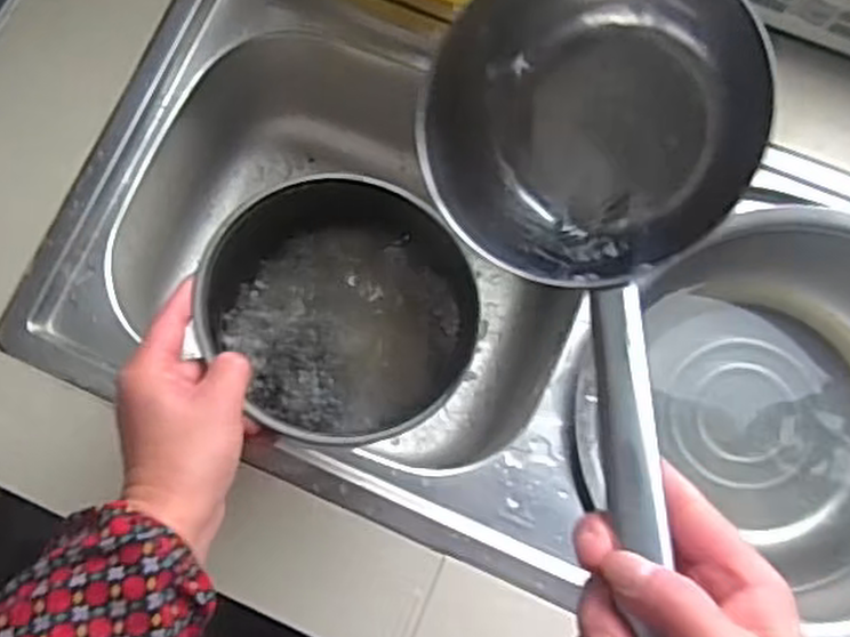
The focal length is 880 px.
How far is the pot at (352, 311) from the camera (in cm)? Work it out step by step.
Edges: (191, 311), (481, 311)
Physical size: about 17.9 cm
Size in pixels = 481 - 191 = 290 px
Distance from the camera = focal length * physical size / size in pixels = 880 * 17.9 / 290 = 54.3 cm
